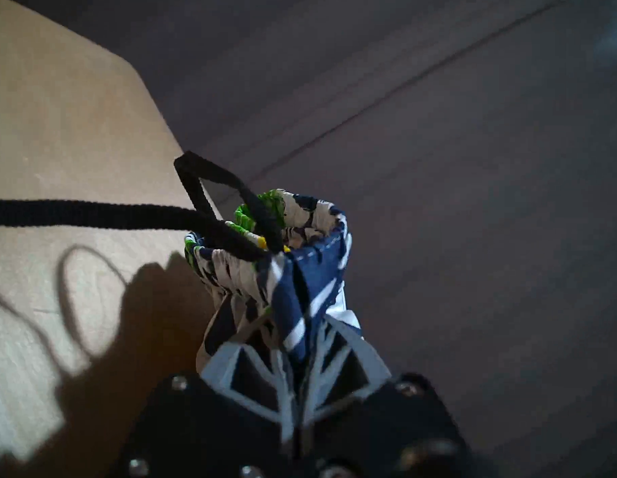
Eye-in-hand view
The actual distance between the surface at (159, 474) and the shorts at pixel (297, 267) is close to 6.1 cm.
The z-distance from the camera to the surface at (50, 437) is 9.7 cm.
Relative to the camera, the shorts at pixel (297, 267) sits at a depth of 9.9 cm.
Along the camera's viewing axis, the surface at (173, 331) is 19.3 cm out.
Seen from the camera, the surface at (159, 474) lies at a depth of 5.4 cm.
